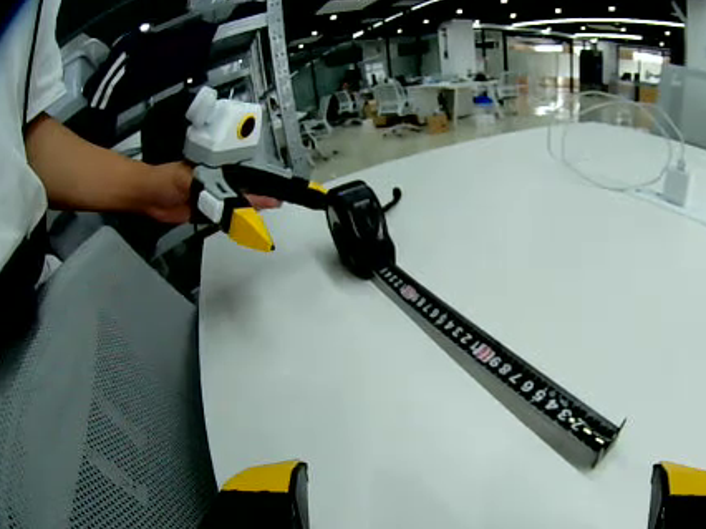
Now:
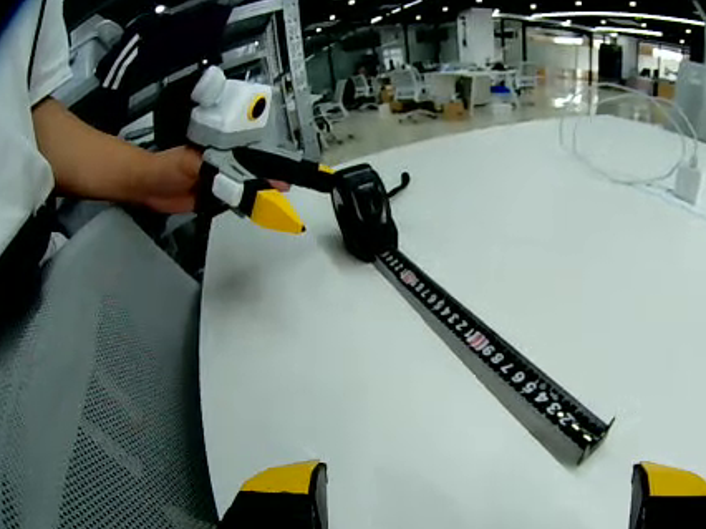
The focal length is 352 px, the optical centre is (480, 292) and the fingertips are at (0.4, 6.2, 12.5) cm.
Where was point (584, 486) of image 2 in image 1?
[595, 488]
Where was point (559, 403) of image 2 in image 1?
[569, 409]
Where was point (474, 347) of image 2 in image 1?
[481, 359]
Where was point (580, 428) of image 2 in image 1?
[592, 432]
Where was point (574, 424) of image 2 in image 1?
[586, 428]
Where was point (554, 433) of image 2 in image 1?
[567, 439]
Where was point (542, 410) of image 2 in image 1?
[554, 417]
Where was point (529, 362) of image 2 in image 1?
[537, 371]
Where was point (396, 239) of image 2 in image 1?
[394, 255]
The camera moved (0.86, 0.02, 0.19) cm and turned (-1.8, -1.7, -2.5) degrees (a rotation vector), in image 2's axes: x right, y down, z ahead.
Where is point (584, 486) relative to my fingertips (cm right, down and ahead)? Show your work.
In image 1: (595, 488)
Lens distortion: too large to triangulate
Depth ~ 15.6 cm
Right of the camera ~ 5.4 cm
Down from the camera ~ 10.0 cm
From the fingertips = (right, down, depth) - fingertips = (5.4, 10.0, 15.6) - (0.4, 6.2, 12.5) = (5.0, 3.8, 3.1) cm
Would closing now pinch that exact spot? no
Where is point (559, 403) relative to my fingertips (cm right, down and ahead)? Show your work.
In image 1: (569, 409)
Lens distortion: too large to triangulate
Depth ~ 18.3 cm
Right of the camera ~ 4.3 cm
Down from the camera ~ 6.1 cm
From the fingertips = (right, down, depth) - fingertips = (4.3, 6.1, 18.3) - (0.4, 6.2, 12.5) = (3.9, -0.1, 5.8) cm
Would closing now pinch that exact spot? no
